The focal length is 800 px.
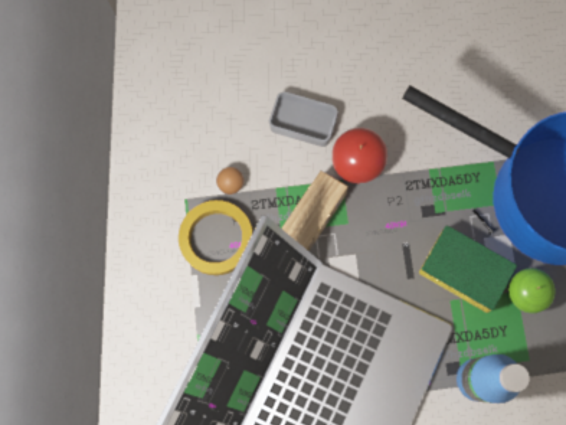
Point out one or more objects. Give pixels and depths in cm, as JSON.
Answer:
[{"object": "laptop", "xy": [301, 383], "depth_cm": 110.7}, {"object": "block", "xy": [314, 209], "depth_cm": 113.1}, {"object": "sponge", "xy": [467, 268], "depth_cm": 110.2}]

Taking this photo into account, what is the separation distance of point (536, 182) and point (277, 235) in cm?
41.6

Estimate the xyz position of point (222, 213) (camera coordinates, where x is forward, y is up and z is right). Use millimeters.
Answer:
(1174, -2, -87)

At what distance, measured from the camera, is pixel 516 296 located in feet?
3.561

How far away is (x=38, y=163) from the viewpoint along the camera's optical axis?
1203mm

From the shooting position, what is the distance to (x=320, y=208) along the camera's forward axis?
44.52 inches

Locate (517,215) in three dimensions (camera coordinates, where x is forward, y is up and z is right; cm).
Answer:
(104.4, -0.4, 31.3)

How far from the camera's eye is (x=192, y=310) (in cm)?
115.0

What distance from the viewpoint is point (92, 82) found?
1491 mm

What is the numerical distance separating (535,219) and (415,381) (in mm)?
294

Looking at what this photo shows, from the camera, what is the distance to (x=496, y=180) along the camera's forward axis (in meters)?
1.157

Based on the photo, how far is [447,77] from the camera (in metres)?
1.205

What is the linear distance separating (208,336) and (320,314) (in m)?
0.220

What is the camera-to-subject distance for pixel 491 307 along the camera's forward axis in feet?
3.572
